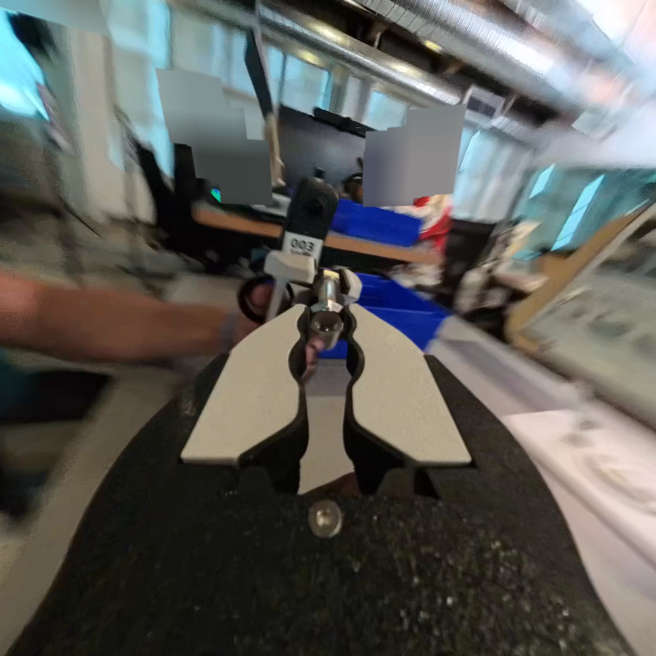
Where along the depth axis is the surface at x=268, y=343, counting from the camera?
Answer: 0.098 metres.
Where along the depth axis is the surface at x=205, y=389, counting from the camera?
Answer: 0.080 metres.
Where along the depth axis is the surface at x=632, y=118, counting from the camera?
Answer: 3.795 metres.
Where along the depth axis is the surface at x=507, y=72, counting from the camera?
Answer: 3.163 metres.
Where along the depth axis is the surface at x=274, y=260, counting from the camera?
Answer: 0.178 metres.
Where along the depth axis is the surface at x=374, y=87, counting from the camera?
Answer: 4.273 metres.
